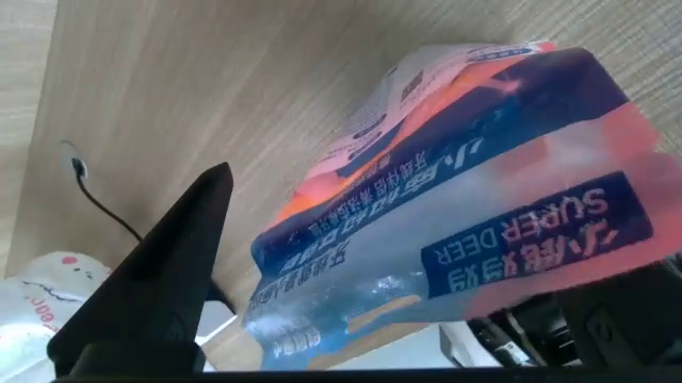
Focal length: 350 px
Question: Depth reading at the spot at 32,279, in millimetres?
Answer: Approximately 438 millimetres

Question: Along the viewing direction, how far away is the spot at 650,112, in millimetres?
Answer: Approximately 177 millimetres

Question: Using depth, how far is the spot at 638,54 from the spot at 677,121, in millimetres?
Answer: Approximately 39 millimetres

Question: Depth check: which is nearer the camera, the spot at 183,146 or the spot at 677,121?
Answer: The spot at 677,121

